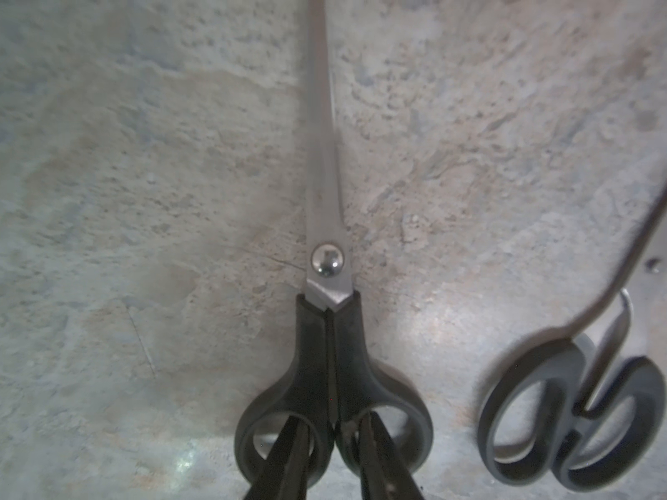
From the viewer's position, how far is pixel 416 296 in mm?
81

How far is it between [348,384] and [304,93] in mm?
71

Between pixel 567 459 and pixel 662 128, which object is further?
pixel 567 459

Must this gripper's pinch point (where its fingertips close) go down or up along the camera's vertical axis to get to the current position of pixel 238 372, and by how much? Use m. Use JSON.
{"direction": "up", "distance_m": 0.017}

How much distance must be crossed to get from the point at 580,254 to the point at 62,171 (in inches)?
5.51

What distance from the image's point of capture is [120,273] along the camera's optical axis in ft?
0.259

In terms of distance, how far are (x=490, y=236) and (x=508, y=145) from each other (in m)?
0.022

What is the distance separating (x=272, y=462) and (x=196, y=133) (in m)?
0.078

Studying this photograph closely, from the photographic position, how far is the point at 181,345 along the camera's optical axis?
85 millimetres

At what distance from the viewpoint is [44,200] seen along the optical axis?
0.242 ft

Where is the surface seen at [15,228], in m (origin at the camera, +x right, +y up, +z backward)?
(-0.084, 0.005, -0.076)

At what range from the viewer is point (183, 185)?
0.240 ft

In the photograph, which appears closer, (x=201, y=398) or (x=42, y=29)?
(x=42, y=29)

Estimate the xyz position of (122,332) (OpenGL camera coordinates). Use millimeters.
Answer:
(-63, -23, -84)

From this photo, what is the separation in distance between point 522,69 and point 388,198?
41 millimetres

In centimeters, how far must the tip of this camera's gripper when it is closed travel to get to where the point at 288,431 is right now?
2.1

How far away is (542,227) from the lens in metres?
0.076

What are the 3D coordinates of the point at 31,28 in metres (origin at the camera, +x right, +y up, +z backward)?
(-0.066, 0.045, -0.064)

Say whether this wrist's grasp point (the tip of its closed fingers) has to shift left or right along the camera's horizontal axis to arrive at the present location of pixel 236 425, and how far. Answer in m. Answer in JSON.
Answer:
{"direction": "left", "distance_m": 0.034}

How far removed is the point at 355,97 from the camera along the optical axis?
0.222 ft

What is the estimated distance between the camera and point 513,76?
6.7 centimetres

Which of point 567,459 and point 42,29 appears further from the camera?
point 567,459

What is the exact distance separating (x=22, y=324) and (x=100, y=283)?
0.094ft

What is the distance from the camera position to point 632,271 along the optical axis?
7.8 centimetres

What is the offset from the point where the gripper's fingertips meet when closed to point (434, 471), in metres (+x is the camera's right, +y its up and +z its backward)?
(0.036, -0.023, -0.007)
